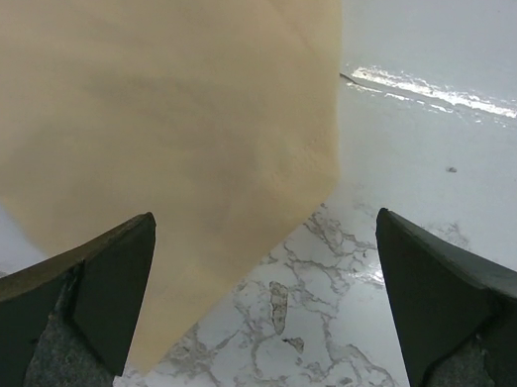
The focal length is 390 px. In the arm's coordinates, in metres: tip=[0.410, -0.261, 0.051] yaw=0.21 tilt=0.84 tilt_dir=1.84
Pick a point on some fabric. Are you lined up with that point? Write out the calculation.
Fabric: at (134, 74)
Going straight down, the gripper lands at: (270, 208)
Offset right in the image ≈ -0.064 m
Offset up in the image ≈ 0.064 m
Image right, in the arm's axes = (cos(yaw), sin(yaw)) = (cos(0.21), sin(0.21)) = (0.978, 0.208)
Image up, in the arm's axes = (-sin(yaw), cos(yaw)) = (-0.208, 0.978)
Move = offset right · image right + offset up · image up = -0.064 · (0.978, 0.208) + 0.064 · (-0.208, 0.978) = (-0.076, 0.049) m
Goal = tip + move = (0.410, -0.261) + (-0.076, 0.049) = (0.334, -0.212) m
Length of the move = √((-0.076)² + 0.049²) = 0.090 m
Lined up (within 0.02 m)? 0.090 ≥ 0.02, so no
